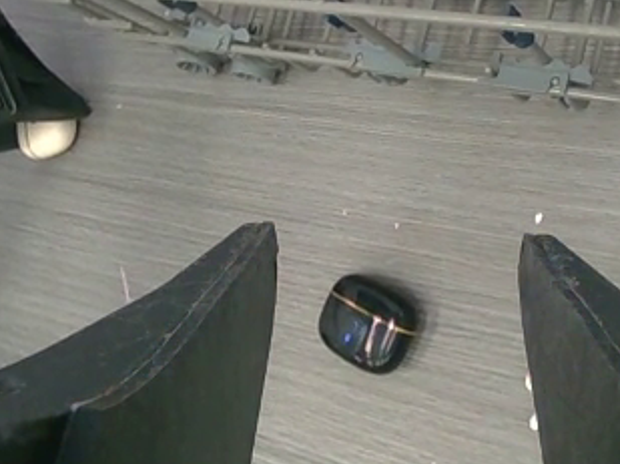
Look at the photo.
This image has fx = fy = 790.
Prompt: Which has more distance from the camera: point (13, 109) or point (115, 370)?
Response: Point (13, 109)

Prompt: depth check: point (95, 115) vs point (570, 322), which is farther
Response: Point (95, 115)

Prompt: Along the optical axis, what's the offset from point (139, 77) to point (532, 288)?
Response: -42.4 cm

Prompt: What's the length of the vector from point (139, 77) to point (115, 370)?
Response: 49.1 cm

